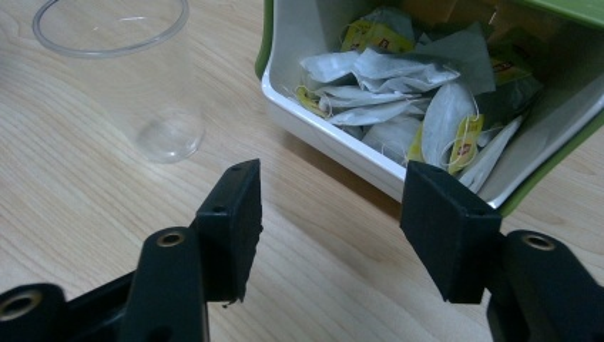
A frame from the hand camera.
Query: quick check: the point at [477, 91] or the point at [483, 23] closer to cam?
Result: the point at [477, 91]
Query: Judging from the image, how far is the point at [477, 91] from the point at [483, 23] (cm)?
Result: 6.5 centimeters
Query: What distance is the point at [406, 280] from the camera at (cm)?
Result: 17.6 centimeters
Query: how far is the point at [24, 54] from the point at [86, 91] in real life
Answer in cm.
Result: 8.4 centimeters
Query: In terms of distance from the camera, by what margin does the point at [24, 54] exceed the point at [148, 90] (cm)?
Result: 11.9 centimeters
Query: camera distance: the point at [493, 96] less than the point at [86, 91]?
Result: yes
